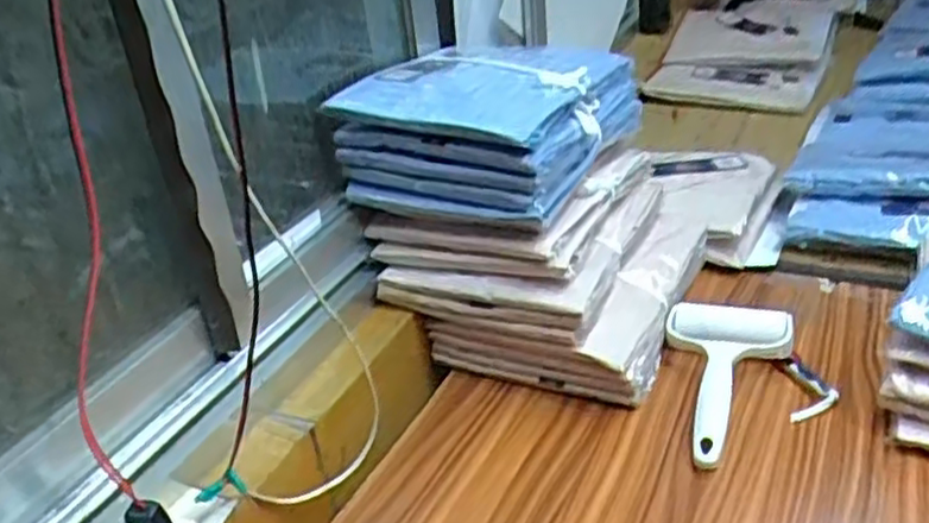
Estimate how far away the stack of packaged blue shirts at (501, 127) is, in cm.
82.8
